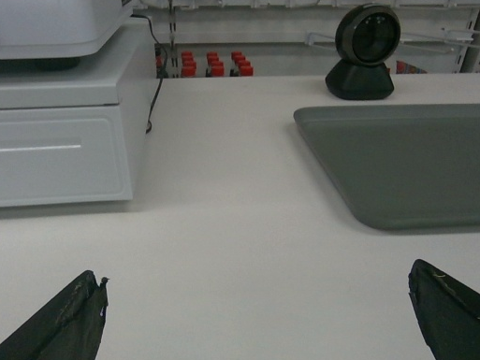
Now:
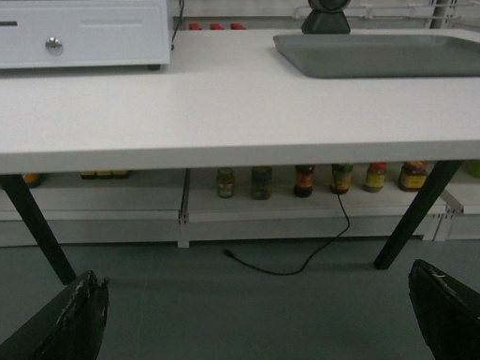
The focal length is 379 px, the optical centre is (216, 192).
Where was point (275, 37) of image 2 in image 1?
[296, 112]
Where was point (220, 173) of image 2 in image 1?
hidden
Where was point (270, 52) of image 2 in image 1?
[290, 137]
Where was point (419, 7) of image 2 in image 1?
[455, 31]
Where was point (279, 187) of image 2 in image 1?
hidden
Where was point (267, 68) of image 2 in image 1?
[290, 189]
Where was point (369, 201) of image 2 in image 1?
hidden
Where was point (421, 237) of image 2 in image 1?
hidden
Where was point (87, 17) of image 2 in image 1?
out of view
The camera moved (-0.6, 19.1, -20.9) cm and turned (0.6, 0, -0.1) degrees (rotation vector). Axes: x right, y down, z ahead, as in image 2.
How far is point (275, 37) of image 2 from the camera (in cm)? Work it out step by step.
Same point in image 1: (296, 112)
Lens distortion: small
With the camera's turn undone = (296, 112) rotated by (-0.6, 0, 0.1) degrees = (296, 116)
Disparity in y = 116 - 37 = 79 px
Pixels from centre = 116 - 192 = -76 px
Depth = (focal length × move down - pixels from centre × move ahead) / disparity = (379 × 19.1 - (-76) × (-20.9)) / 79 = (7238.9 - 1588.4) / 79 = 5650.5 / 79 = 71.5 cm
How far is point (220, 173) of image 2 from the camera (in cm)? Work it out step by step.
Same point in image 1: hidden, so can't triangulate
Estimated depth ≈ 134.4 cm
